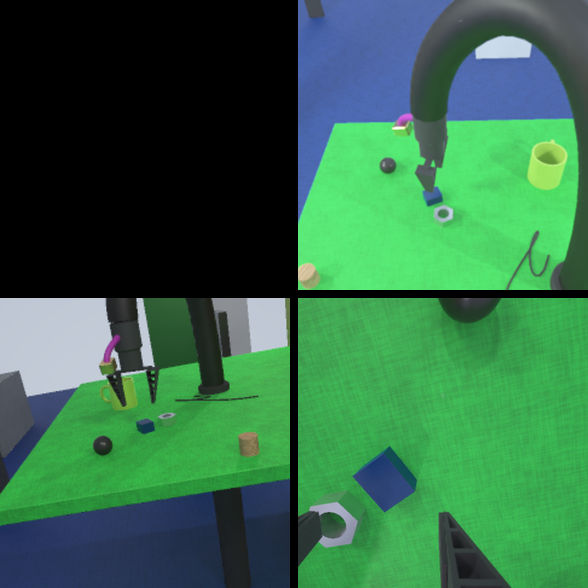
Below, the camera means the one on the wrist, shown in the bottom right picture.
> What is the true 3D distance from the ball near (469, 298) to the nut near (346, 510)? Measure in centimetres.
They're about 16.3 centimetres apart.
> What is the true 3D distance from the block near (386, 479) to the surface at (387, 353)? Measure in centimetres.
They're about 9.3 centimetres apart.
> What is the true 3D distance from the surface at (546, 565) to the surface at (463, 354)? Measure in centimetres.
They're about 20.7 centimetres apart.
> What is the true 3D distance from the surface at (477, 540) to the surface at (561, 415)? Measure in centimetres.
They're about 12.9 centimetres apart.
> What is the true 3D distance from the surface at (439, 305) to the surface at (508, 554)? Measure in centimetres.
They're about 21.8 centimetres apart.
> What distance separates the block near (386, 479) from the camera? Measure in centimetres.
Maybe 13.9 centimetres.
